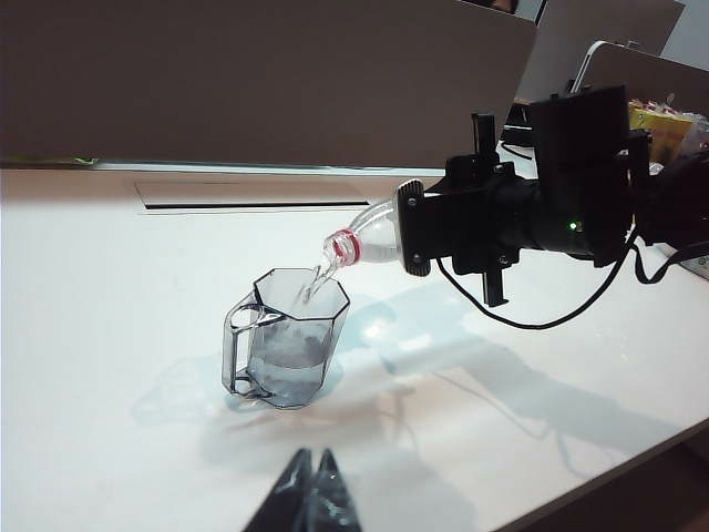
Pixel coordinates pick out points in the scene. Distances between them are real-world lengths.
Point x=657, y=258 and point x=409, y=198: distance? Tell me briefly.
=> My estimate is 31.7 in.
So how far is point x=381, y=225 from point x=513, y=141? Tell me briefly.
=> My estimate is 51.0 in.
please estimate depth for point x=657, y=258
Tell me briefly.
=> The camera is 39.3 in from point x=657, y=258.
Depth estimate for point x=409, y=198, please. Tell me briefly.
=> Maybe 15.9 in.
